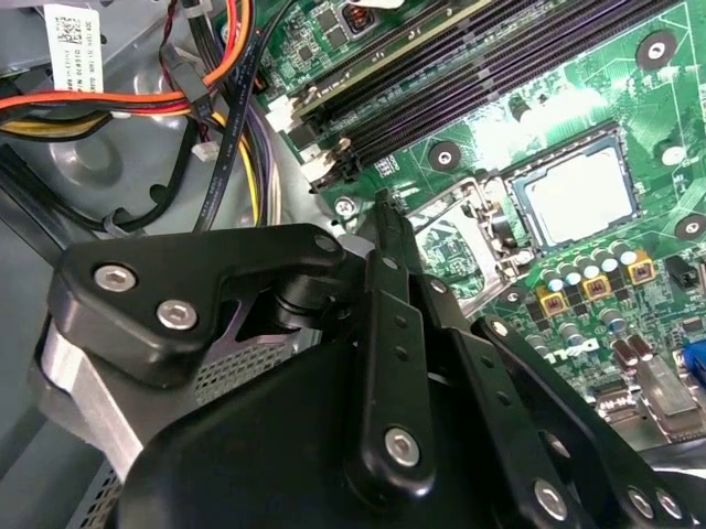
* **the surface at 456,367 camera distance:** 0.094 m
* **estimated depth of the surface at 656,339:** 0.209 m
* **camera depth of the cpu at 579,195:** 0.165 m
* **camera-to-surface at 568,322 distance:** 0.206 m
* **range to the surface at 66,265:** 0.070 m
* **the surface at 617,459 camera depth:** 0.087 m
